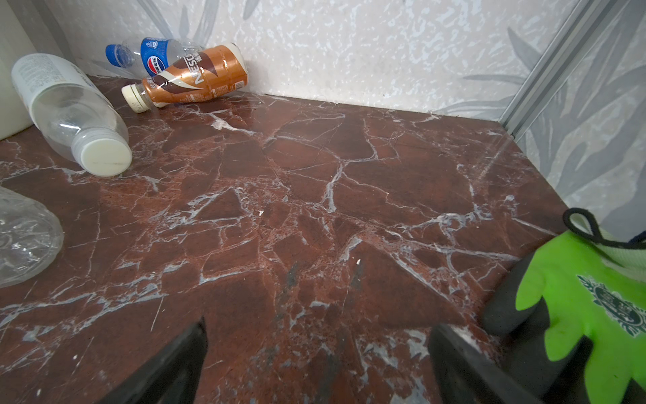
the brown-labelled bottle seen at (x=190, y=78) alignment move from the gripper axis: Left: 166 millimeters, then up: 91 millimeters
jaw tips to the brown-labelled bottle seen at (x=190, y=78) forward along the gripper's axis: 292 millimeters
